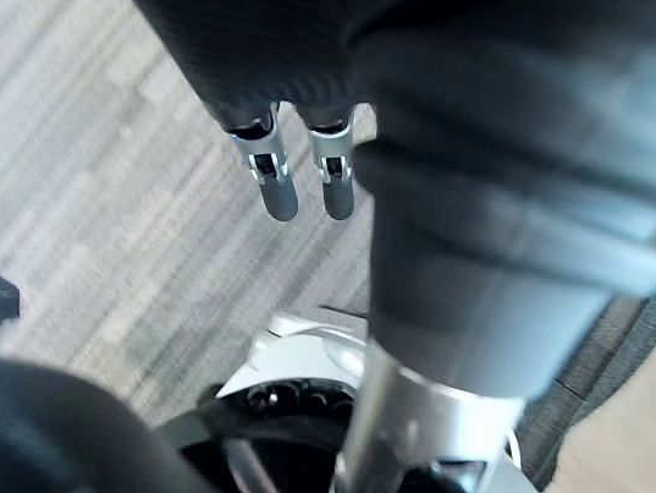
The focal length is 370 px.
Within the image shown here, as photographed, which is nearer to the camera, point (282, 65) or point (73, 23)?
point (282, 65)

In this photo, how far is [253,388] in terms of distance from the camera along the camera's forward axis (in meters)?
0.116

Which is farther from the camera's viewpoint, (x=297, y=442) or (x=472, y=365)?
(x=297, y=442)

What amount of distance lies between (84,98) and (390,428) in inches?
32.27

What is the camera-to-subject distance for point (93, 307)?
0.656 metres

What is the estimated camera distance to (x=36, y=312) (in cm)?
66.6

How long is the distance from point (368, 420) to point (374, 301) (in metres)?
0.022

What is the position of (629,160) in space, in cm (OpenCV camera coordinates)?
(3.9, -1.1, 4.5)

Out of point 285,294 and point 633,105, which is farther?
point 285,294

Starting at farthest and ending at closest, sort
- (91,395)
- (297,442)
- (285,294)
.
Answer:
(285,294) → (297,442) → (91,395)

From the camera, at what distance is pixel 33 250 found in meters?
0.676

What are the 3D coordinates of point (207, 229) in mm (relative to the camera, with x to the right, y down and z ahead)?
(-203, -28, 646)

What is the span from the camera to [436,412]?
0.192ft

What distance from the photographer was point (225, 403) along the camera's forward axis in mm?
107

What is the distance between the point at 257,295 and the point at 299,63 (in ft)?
1.915

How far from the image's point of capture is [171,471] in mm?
65

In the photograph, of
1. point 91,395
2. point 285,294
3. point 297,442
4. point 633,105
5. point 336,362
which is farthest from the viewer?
point 285,294

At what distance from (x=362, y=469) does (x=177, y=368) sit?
646 millimetres

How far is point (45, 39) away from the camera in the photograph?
720 mm

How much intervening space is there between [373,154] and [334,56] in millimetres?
25

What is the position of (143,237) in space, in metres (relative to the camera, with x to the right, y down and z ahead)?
(-0.310, -0.013, 0.656)

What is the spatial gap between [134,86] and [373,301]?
0.765 m

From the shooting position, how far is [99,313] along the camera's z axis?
65.5cm
